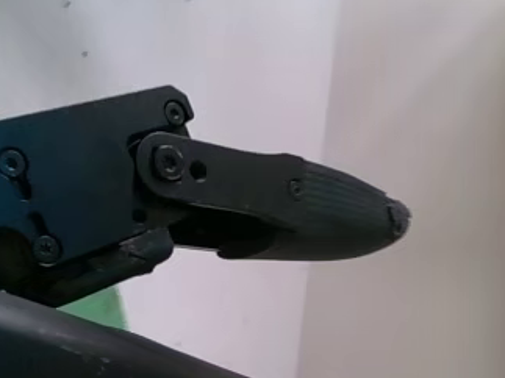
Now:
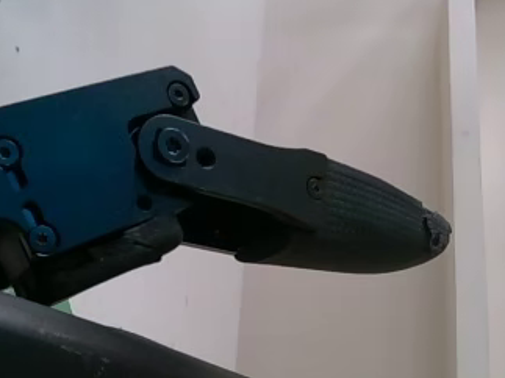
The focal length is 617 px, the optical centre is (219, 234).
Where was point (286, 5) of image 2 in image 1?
[361, 13]
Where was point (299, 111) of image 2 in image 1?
[370, 122]
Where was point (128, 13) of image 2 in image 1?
[199, 18]
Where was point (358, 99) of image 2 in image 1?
[433, 111]
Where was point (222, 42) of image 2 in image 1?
[294, 50]
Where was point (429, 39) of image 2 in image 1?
out of view
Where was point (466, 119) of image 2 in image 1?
out of view
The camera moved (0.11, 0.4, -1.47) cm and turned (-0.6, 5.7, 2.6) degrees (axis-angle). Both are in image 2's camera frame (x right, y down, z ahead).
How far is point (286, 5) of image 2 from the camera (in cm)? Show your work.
Match in image 1: (361, 13)
Lens distortion: small
Without the rotation = (361, 13) rotated by (0.6, -5.7, -2.6) degrees = (288, 5)
Disparity in x = 288 - 286 = 2 px, too small to triangulate
Estimated depth ≈ 100.6 cm
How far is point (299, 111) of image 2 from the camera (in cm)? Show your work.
Match in image 1: (370, 122)
Lens distortion: small
Without the rotation = (370, 122) rotated by (0.6, -5.7, -2.6) degrees = (301, 112)
Disparity in x = 301 - 299 = 2 px, too small to triangulate
Estimated depth ≈ 95.1 cm
